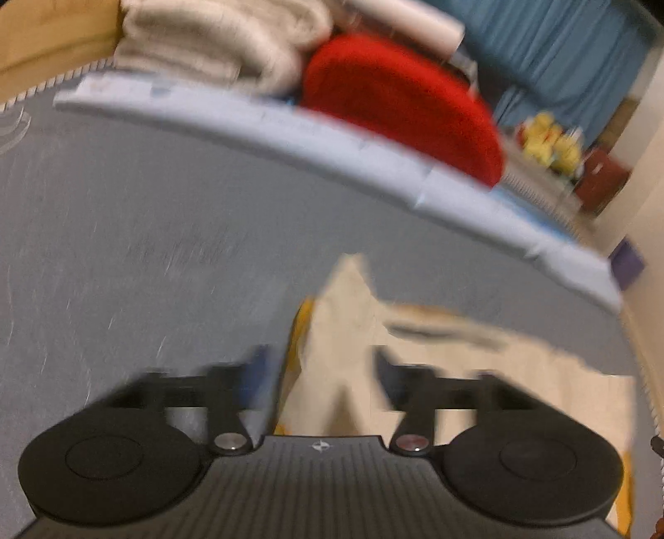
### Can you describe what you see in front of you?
A beige item with a slot-shaped opening lies on a grey, bed-like surface, with a long pale strip, a fuzzy red item, folded cream fabric and blue hanging fabric beyond it.

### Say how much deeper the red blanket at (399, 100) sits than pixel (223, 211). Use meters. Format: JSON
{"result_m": 0.225}

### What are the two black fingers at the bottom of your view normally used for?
Gripping and holding objects

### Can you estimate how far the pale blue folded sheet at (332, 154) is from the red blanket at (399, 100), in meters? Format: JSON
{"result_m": 0.232}

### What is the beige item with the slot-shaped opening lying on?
The grey surface

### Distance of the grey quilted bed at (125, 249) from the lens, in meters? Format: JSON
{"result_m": 0.293}

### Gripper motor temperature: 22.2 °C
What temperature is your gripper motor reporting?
22.2 °C

